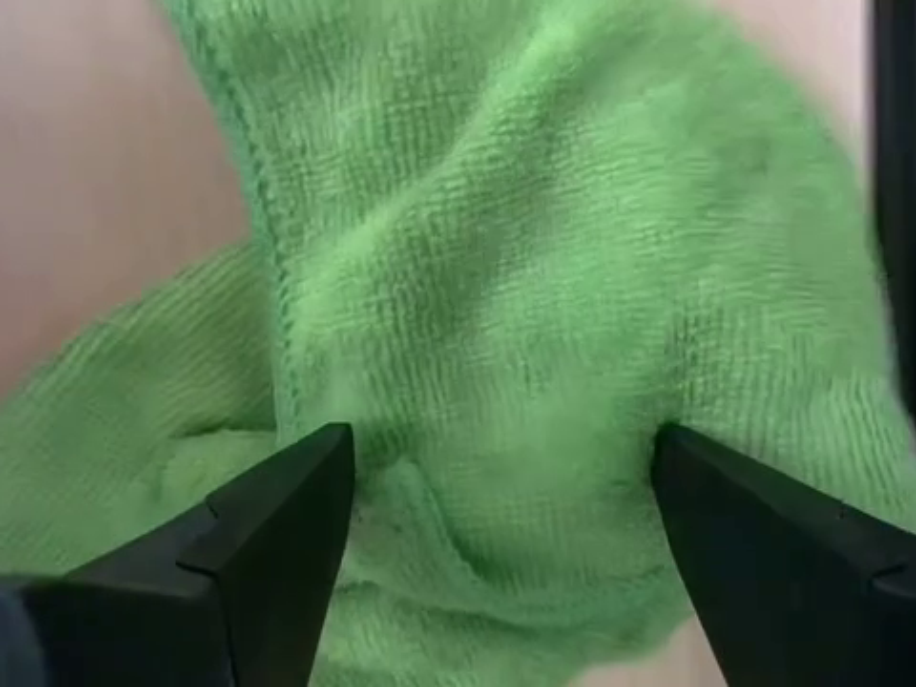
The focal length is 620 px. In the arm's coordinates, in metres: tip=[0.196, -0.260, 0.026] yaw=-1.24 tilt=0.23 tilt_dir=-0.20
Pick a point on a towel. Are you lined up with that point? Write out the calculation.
Towel: pixel (506, 287)
Spot straight below the gripper: (503, 443)
Offset right in the picture ≈ 0.002 m
Offset up in the picture ≈ 0.029 m
Picture right, in the arm's axes = (cos(yaw), sin(yaw)) = (cos(-1.24), sin(-1.24)) = (0.325, -0.946)
Picture up, in the arm's axes = (-sin(yaw), cos(yaw)) = (0.946, 0.325)
Move = offset right × picture right + offset up × picture up = 0.002 × (0.325, -0.946) + 0.029 × (0.946, 0.325) = (0.028, 0.008) m
Target = tip + move = (0.196, -0.260) + (0.028, 0.008) = (0.224, -0.252) m
Distance to move = √(0.028² + 0.008²) = 0.029 m
Lined up (within 0.02 m)? 0.029 ≥ 0.02, so no
